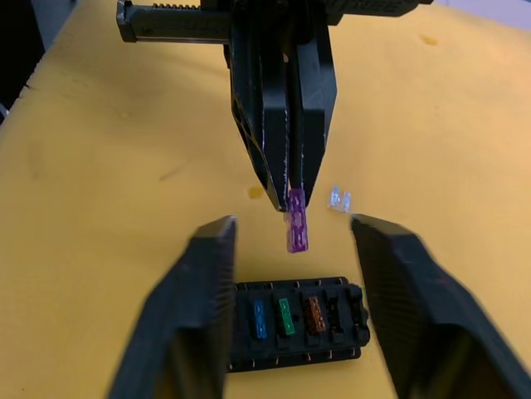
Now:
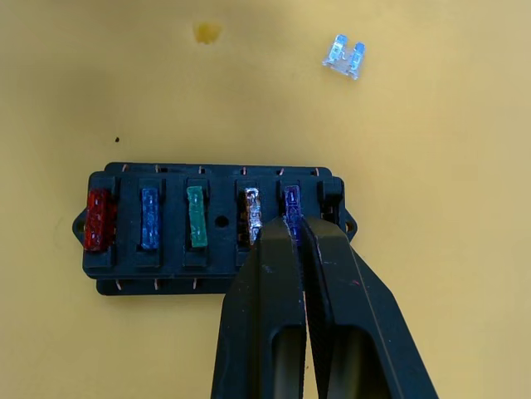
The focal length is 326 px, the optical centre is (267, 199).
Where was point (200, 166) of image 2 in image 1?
[271, 282]
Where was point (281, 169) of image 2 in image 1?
[319, 280]
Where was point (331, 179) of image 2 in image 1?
[351, 283]
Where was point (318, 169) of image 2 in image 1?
[340, 278]
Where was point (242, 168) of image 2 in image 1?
[296, 281]
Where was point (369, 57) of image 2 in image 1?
[353, 200]
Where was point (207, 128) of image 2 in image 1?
[265, 255]
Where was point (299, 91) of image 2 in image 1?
[317, 225]
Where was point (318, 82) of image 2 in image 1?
[327, 218]
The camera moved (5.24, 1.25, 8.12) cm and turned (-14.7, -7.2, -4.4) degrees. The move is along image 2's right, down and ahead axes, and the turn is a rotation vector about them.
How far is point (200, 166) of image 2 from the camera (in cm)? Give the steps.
Match in image 1: (271, 282)
Lens distortion: small
With the camera's turn undone = (271, 282) rotated by (14.7, 7.2, 4.4) degrees = (309, 199)
Shift in x = 309 − 200 = 109 px
Pixels from centre = 309 − 267 = 42 px
Depth = (focal length × move right − pixels from centre × move ahead) ÷ shift = (326 × 5.24 − 42 × 8.12) ÷ 109 = (1708.24 − 341.04) ÷ 109 = 1367.2 ÷ 109 = 12.5 cm
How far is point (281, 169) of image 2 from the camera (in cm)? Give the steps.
Match in image 1: (319, 280)
Lens distortion: small
With the camera's turn undone = (319, 280) rotated by (14.7, 7.2, 4.4) degrees = (357, 201)
Shift in x = 357 − 281 = 76 px
Pixels from centre = 357 − 267 = 90 px
Depth = (focal length × move right − pixels from centre × move ahead) ÷ shift = (326 × 5.24 − 90 × 8.12) ÷ 76 = (1708.24 − 730.8) ÷ 76 = 977.44 ÷ 76 = 12.9 cm
